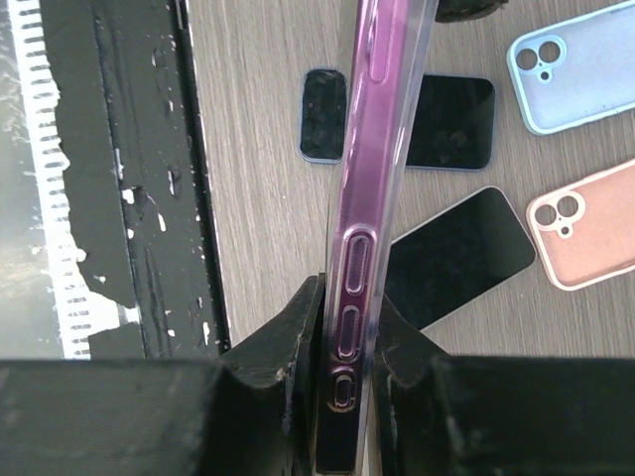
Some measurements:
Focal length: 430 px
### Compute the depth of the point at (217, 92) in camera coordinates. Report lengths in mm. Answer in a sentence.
The camera sees the point at (217, 92) at a depth of 344 millimetres.

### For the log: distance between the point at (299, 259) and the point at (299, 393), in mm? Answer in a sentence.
Going straight from the point at (299, 259) to the point at (299, 393) covers 270 millimetres.

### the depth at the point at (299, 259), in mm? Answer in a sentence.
In this image, the depth of the point at (299, 259) is roughly 342 millimetres.

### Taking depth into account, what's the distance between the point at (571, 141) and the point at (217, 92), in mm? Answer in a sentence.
In the real scene, the point at (571, 141) and the point at (217, 92) are separated by 276 millimetres, point to point.

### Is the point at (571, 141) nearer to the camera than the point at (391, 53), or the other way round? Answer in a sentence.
Comparing the point at (391, 53) and the point at (571, 141), the smaller distance from the camera belongs to the point at (391, 53).

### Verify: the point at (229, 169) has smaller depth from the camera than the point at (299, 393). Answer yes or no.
No

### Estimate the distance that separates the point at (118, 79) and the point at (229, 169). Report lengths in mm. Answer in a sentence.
Between the point at (118, 79) and the point at (229, 169), the distance is 113 millimetres.

